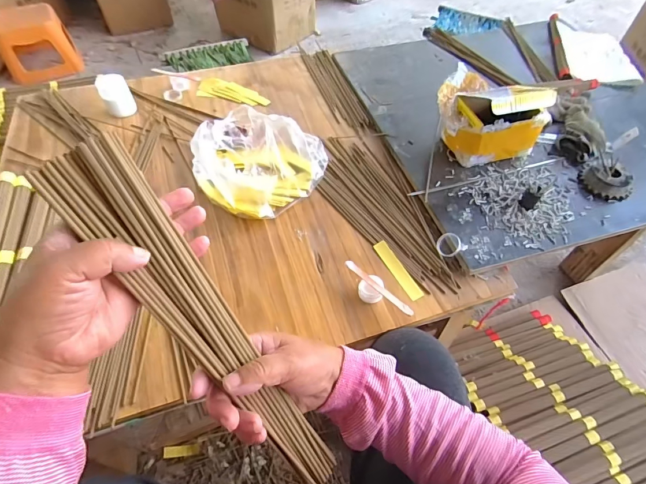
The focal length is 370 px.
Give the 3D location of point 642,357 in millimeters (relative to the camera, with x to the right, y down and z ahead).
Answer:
(810, 293, 900)

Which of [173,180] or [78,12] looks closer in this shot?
[173,180]

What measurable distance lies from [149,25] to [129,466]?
77.31 inches

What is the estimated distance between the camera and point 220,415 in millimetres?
272

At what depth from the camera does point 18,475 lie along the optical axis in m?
0.207

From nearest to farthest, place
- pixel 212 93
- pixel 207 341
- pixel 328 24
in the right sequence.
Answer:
pixel 207 341, pixel 212 93, pixel 328 24

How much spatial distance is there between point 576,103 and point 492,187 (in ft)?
1.137

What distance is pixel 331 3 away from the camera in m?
2.156

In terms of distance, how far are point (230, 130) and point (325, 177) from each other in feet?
0.672

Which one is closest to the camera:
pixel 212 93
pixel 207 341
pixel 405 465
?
pixel 207 341

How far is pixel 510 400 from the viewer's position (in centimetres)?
76.2

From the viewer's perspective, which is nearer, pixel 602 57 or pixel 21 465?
pixel 21 465

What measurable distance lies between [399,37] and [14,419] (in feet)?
7.060

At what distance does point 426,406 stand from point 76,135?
0.800 m

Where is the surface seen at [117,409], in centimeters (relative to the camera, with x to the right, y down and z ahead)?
(-24.6, 20.2, 45.2)

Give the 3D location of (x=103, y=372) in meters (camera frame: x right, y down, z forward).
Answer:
(-0.276, 0.165, 0.477)

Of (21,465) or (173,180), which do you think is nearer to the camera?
(21,465)

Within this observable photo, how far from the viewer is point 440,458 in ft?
1.011

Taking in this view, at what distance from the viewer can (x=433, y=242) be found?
0.598 meters

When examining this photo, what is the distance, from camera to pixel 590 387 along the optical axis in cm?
76.2

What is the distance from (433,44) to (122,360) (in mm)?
1001

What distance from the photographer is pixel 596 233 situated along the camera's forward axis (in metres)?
0.587

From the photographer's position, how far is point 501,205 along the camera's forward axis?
0.625 meters
